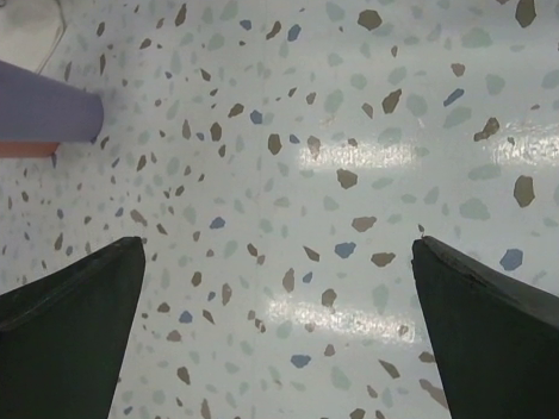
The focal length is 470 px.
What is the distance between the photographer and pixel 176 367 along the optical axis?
47.7 cm

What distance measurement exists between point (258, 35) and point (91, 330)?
36.8 cm

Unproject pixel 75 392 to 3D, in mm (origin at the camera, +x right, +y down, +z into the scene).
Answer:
(-44, 39, 102)

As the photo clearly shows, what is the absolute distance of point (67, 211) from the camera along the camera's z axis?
1.937ft

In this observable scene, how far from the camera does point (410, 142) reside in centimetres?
34.4

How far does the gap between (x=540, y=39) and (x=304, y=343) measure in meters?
0.283

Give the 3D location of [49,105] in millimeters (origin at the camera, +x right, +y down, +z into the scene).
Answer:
(-243, -110, 488)

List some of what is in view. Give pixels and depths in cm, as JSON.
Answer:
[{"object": "purple cup", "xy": [26, 102], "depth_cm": 46.5}]

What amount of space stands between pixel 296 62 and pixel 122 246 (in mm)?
309

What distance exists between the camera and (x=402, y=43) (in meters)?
0.348

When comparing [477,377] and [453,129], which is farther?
[453,129]

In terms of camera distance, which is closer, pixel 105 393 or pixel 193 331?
pixel 105 393

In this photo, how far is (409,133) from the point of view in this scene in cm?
34.5

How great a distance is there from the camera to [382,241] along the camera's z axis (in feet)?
1.169

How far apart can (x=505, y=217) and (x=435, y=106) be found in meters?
0.091

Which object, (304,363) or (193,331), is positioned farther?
(193,331)

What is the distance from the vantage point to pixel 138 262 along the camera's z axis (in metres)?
0.145

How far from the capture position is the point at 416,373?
34.1cm
